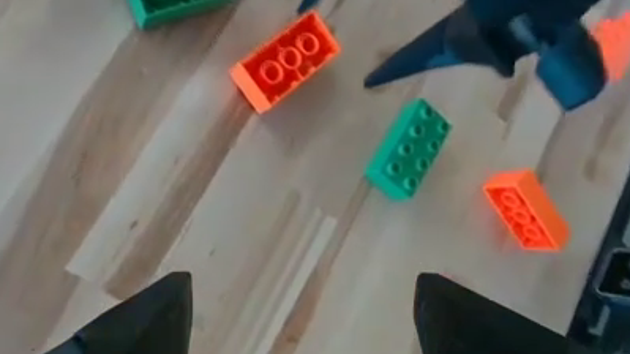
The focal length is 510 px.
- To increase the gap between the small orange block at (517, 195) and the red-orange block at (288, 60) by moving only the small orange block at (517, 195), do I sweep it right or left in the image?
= right
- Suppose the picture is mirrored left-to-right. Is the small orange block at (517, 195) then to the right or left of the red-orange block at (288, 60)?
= left
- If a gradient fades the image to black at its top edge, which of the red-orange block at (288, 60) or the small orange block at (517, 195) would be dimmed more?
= the red-orange block
